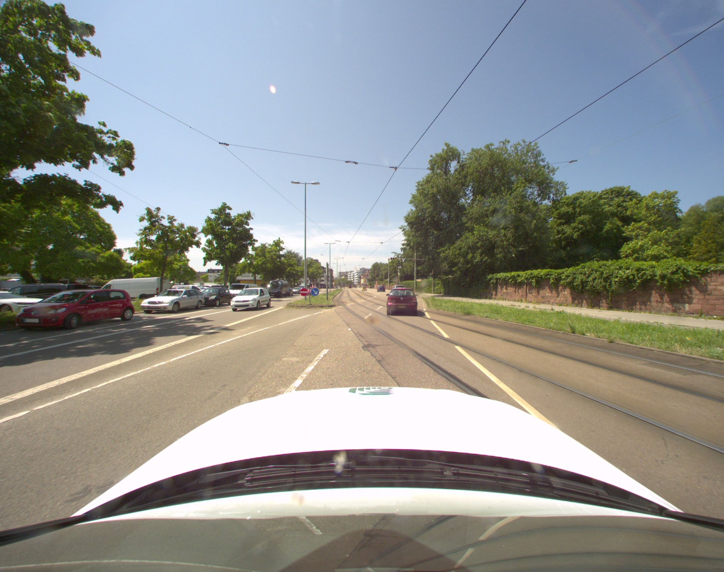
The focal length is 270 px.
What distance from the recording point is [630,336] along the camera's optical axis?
273 inches

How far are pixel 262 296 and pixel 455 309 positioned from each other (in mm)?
12345

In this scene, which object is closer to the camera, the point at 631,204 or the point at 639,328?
the point at 639,328

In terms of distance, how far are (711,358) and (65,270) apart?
48.7 meters

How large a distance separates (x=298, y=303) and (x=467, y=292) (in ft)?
67.5

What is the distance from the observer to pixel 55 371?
4.78m

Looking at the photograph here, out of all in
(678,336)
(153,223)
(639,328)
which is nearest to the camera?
(678,336)

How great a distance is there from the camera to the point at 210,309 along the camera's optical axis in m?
19.2

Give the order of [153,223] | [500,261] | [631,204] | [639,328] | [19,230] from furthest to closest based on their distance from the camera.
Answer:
[631,204] > [500,261] > [153,223] > [19,230] > [639,328]

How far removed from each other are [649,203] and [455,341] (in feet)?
208

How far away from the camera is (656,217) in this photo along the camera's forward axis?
1830 inches

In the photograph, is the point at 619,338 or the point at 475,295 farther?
the point at 475,295

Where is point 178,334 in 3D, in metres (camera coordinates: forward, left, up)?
(8.60, 5.99, -1.56)

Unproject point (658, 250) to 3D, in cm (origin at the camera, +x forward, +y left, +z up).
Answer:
(4304, -4627, 529)

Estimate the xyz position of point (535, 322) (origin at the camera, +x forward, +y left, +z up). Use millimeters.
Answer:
(9821, -6092, -1365)

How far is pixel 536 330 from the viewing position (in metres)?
8.80

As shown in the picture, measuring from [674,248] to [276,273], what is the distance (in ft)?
247

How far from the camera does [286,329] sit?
30.6 ft

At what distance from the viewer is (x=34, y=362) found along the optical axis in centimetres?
553

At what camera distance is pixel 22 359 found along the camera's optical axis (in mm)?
5794

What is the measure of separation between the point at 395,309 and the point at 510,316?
510cm

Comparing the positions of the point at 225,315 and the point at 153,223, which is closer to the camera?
the point at 225,315

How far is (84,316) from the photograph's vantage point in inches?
419
